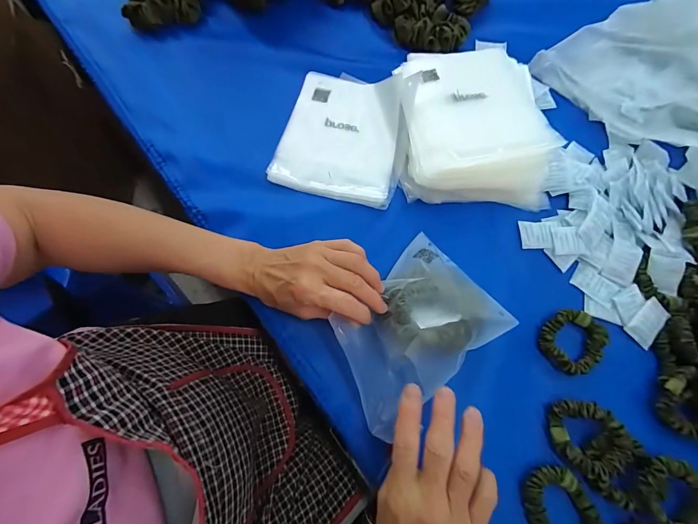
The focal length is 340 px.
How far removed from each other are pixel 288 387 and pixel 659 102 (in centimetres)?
64.1

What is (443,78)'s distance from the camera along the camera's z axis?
43.7 cm

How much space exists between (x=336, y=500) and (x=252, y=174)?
0.413 m

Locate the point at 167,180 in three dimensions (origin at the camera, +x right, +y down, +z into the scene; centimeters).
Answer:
(-21.4, -9.6, 40.0)

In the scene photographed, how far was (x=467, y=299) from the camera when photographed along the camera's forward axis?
1.078ft

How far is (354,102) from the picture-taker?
456 mm

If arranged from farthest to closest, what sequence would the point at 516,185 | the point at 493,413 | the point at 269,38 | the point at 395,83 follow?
the point at 269,38 → the point at 395,83 → the point at 516,185 → the point at 493,413

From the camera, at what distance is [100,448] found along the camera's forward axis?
0.773ft

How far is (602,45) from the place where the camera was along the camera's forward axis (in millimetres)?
498

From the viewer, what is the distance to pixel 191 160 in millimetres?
411

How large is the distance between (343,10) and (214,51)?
0.686 feet

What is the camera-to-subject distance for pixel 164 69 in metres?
0.459

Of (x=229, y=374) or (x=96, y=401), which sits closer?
(x=96, y=401)

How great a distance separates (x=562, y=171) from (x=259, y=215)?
14.54 inches

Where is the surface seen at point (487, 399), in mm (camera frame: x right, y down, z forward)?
(143, 142, 357)

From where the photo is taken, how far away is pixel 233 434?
0.381 meters

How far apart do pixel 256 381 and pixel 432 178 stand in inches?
13.61

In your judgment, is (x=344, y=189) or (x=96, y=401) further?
(x=344, y=189)

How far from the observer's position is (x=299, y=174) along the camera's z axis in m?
0.406

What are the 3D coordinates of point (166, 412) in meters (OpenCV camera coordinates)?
(-0.175, 0.144, 0.328)

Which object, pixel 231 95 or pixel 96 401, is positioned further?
pixel 231 95

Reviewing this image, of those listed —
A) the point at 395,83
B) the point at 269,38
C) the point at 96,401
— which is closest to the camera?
the point at 96,401

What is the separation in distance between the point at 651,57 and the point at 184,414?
0.748 metres
